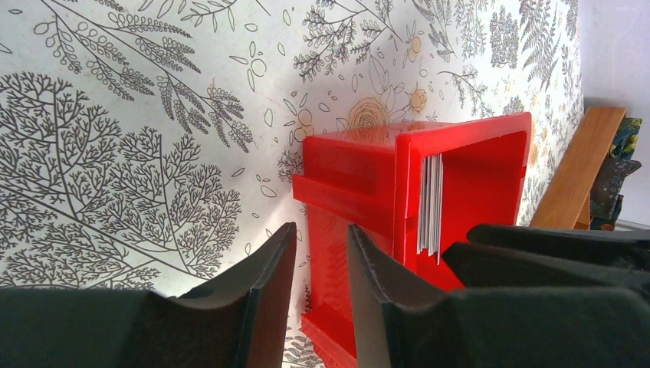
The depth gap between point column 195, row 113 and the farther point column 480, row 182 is 6.6 cm.
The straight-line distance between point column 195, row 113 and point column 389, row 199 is 9.1 cm.
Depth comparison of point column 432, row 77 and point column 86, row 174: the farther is point column 432, row 77.
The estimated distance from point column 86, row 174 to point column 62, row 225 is 2.0 cm.
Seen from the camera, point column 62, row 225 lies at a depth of 12.0 cm.
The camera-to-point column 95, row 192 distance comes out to 12.5 cm.
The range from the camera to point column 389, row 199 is 13.1 cm.
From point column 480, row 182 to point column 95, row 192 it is 20.4 cm.
